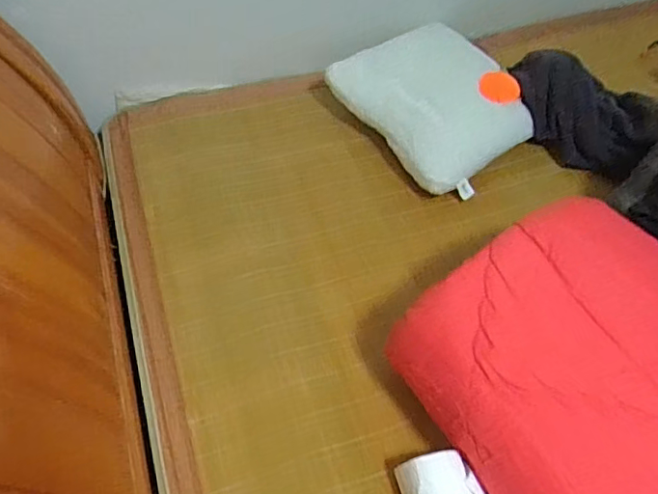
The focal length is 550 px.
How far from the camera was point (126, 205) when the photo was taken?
96.3cm

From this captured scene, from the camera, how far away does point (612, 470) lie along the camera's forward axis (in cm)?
58.0

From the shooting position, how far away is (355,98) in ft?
3.513

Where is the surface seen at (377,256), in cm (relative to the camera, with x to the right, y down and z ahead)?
(8.1, 1.5, 92.6)

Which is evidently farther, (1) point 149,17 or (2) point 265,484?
(1) point 149,17

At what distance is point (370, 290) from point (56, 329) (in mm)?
454

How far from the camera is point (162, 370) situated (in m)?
0.798

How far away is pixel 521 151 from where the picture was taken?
42.42 inches

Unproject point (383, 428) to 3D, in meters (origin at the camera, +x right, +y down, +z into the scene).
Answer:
(0.073, 0.244, 0.743)

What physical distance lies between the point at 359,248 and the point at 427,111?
0.976 ft

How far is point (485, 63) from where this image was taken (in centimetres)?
108.0

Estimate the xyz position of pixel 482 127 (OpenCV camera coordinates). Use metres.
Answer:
(0.281, -0.217, 1.012)

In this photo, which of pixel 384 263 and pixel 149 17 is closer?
pixel 384 263

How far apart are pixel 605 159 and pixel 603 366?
0.508m

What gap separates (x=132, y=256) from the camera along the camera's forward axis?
35.73 inches

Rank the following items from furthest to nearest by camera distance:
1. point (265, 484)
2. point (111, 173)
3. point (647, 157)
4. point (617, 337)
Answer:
point (111, 173) > point (647, 157) > point (265, 484) > point (617, 337)

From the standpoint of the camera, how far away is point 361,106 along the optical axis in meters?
1.061

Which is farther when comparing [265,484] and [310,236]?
[310,236]

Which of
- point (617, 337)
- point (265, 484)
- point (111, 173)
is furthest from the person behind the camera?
point (111, 173)

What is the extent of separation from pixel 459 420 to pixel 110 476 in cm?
39.6

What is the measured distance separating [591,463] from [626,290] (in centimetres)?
20.0

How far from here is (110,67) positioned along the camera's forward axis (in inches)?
41.30

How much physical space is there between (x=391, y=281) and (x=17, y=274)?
1.732 ft
